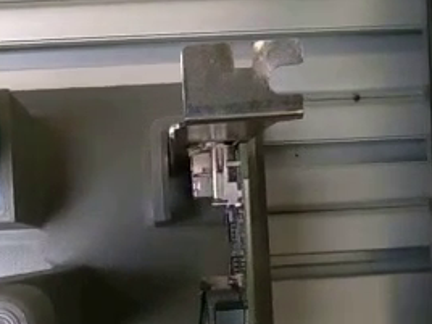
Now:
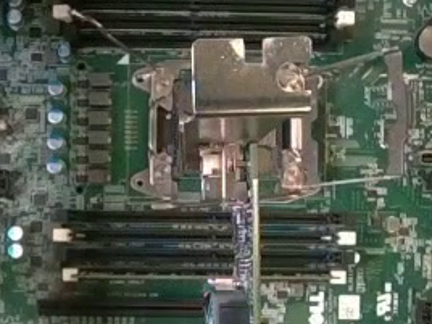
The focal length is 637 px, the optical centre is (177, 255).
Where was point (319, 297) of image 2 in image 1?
out of view
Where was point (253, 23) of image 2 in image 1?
out of view
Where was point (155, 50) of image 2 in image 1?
out of view
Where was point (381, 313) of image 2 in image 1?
out of view
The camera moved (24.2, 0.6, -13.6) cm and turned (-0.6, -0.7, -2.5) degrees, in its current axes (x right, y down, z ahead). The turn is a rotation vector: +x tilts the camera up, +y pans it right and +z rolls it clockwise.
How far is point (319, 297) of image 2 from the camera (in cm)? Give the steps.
Same point in image 1: out of view, so can't triangulate
Depth ~ 34.2 cm
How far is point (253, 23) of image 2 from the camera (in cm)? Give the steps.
Same point in image 1: out of view, so can't triangulate
Depth ~ 33.6 cm
